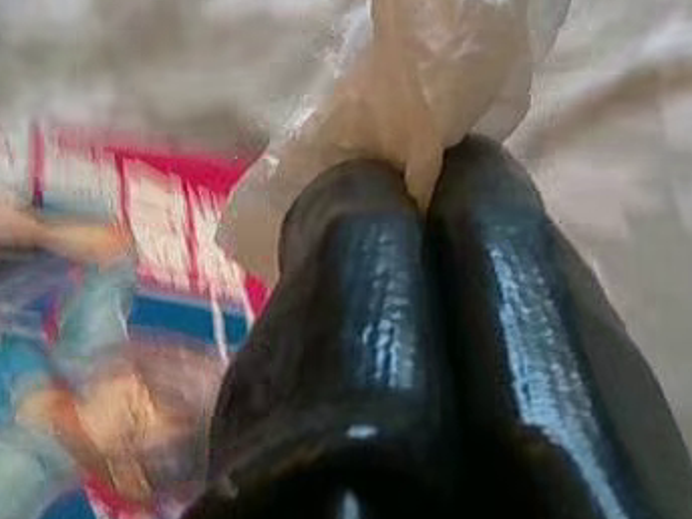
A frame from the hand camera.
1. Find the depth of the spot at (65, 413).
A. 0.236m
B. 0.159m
A
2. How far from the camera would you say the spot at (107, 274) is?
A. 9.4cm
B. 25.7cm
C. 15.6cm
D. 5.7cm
B
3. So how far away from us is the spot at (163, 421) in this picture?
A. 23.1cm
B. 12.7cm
A
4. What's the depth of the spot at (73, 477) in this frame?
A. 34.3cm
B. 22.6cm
B
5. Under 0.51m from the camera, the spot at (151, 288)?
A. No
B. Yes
B
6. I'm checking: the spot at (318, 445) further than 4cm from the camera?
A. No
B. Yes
B
